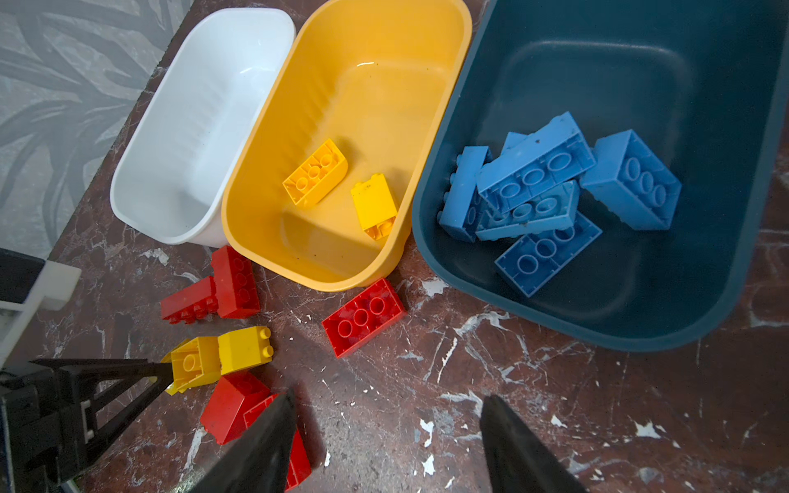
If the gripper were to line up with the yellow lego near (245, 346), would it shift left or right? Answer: left
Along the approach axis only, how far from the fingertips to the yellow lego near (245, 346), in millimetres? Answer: 126 mm
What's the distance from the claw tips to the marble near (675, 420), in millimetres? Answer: 204 mm
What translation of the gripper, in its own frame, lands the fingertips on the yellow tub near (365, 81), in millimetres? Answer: left: 16 mm, up: 104 mm and forward: 288 mm
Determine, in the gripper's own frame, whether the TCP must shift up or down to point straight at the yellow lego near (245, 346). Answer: down
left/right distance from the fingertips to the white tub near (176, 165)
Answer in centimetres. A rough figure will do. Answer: left: 25 cm
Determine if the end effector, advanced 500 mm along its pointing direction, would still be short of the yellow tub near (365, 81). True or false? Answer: false
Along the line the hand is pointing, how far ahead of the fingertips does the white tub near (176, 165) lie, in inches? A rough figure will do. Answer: 12 in
